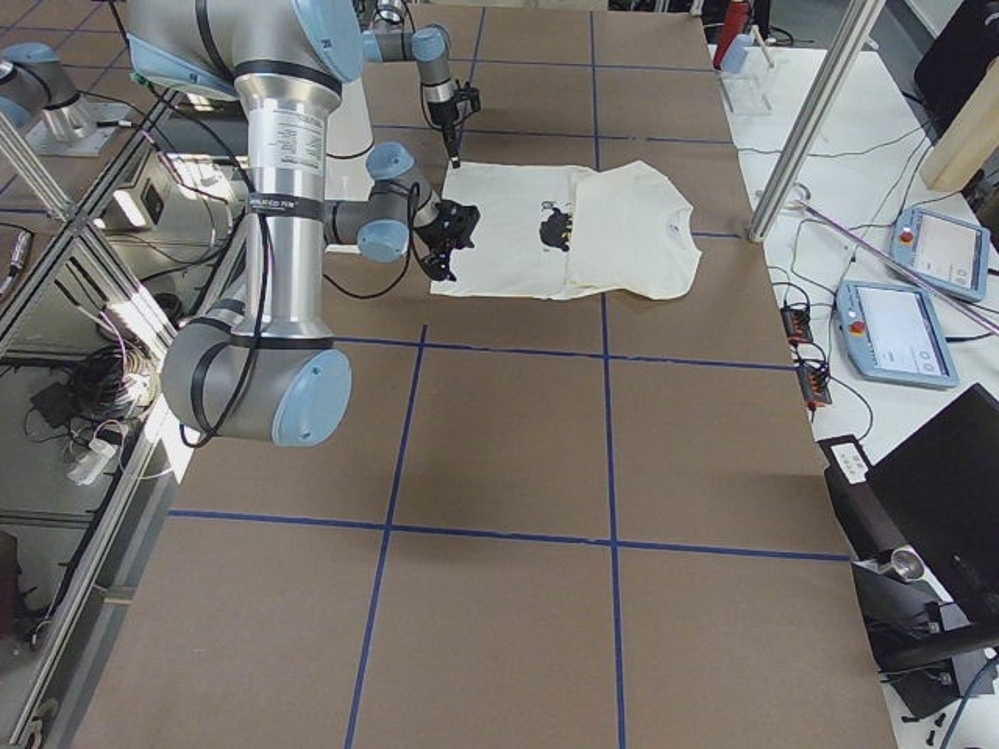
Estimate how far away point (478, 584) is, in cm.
96.5
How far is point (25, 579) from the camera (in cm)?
165.5
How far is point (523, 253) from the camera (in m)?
1.409
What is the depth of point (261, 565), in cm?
98.2
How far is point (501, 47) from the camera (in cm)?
199.2
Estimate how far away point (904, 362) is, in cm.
131.6
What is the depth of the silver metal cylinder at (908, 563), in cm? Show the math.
Physical size: about 6.5 cm
Edges: (895, 550), (921, 576)
Size in pixels = sqrt((921 - 895)^2 + (576 - 550)^2) = 37 px
Focal length: about 580 px
Distance from the camera = focal length * physical size / size in pixels = 580 * 6.5 / 37 = 101.9 cm
